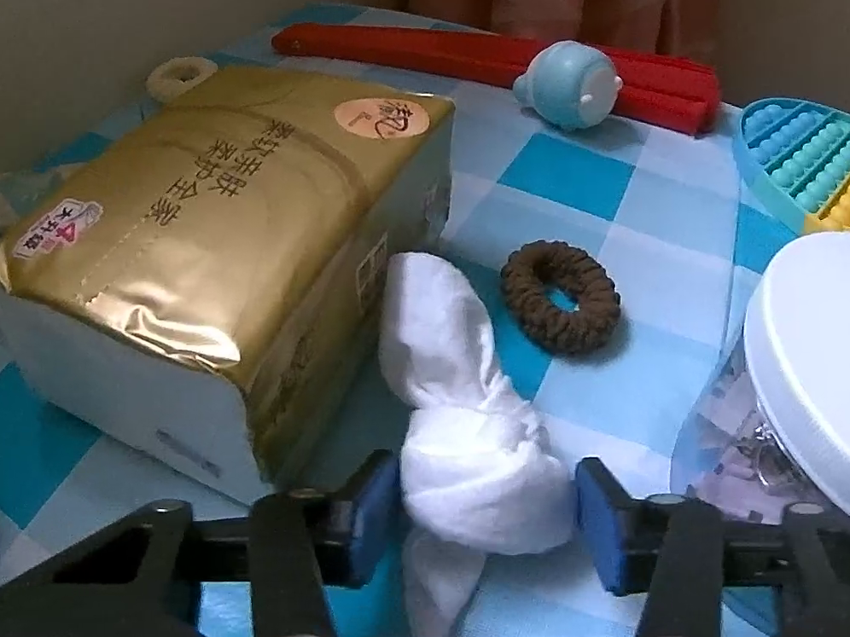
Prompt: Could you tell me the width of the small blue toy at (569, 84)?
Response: 1.8 in

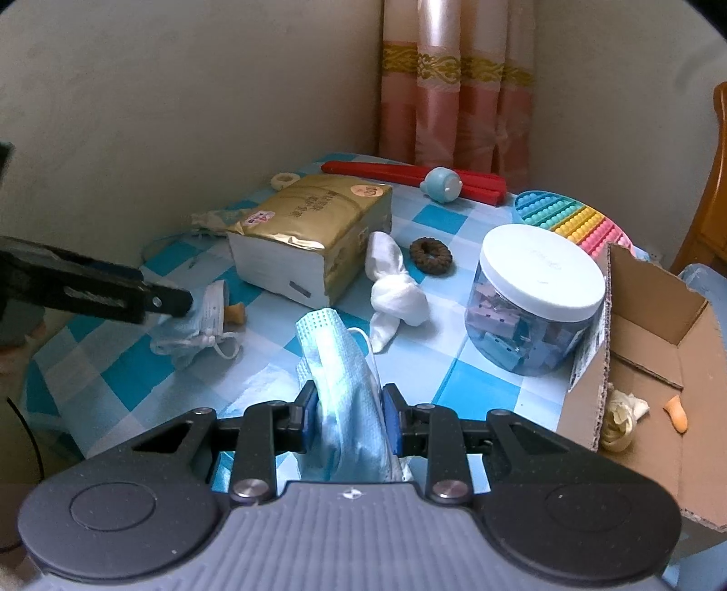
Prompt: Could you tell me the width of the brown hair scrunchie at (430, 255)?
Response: 1.5 in

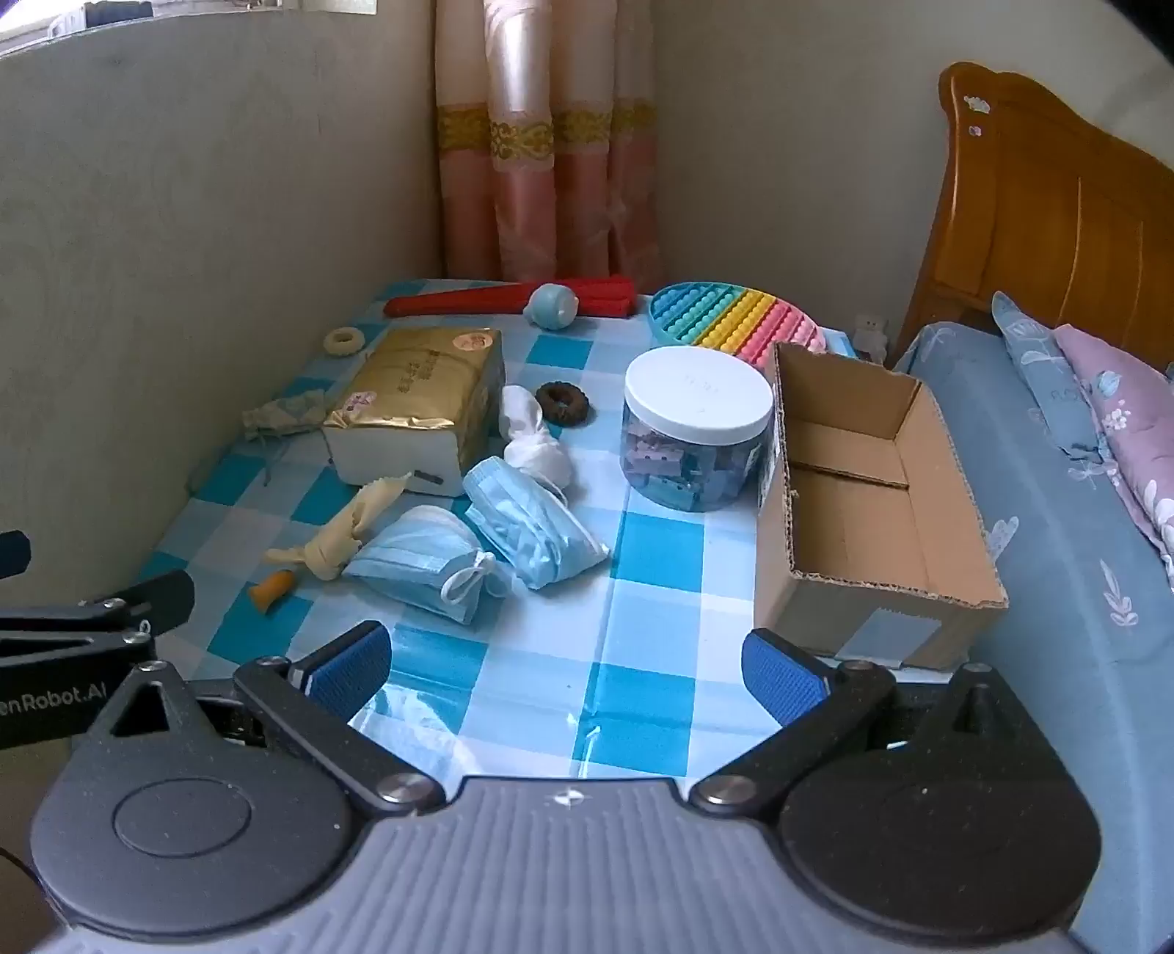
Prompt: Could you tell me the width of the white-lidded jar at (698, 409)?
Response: 3.4 in

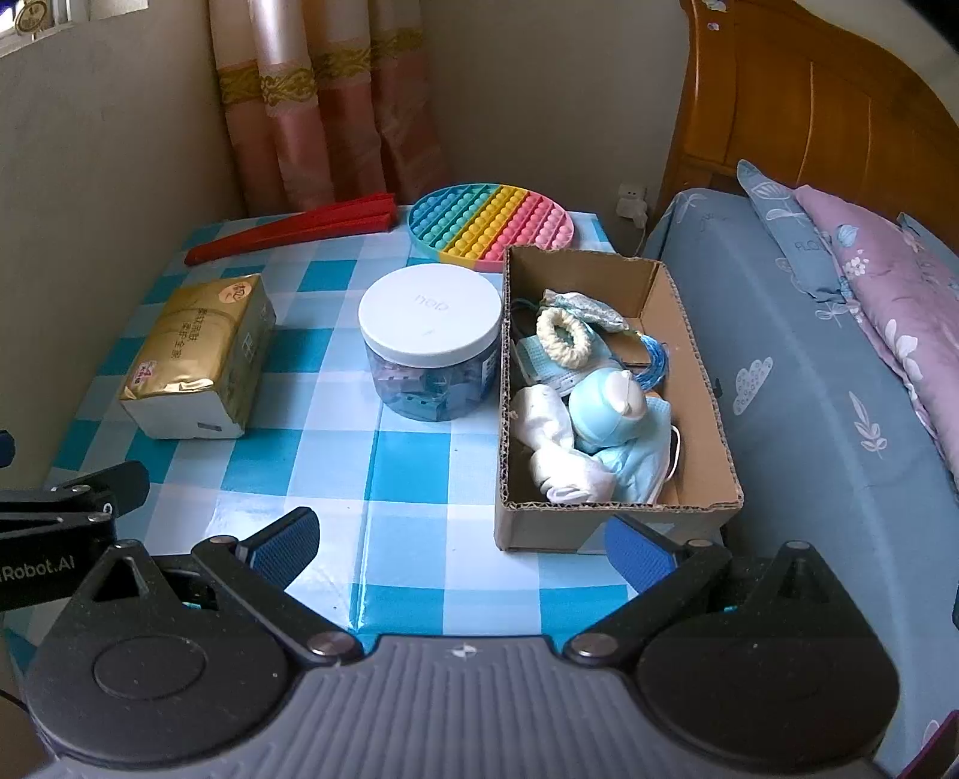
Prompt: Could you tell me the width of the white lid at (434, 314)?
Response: 3.7 in

